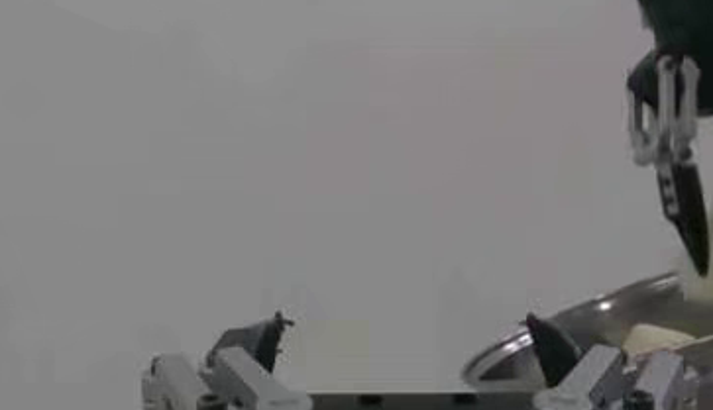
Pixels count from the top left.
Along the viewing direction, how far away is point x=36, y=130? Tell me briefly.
640 mm, roughly.

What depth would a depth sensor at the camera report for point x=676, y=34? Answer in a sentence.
I'd estimate 327 mm.

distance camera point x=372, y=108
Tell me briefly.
Somewhere near 694 mm.

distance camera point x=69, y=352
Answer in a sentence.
It's roughly 623 mm from the lens.

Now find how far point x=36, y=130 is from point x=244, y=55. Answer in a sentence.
The distance is about 218 mm.

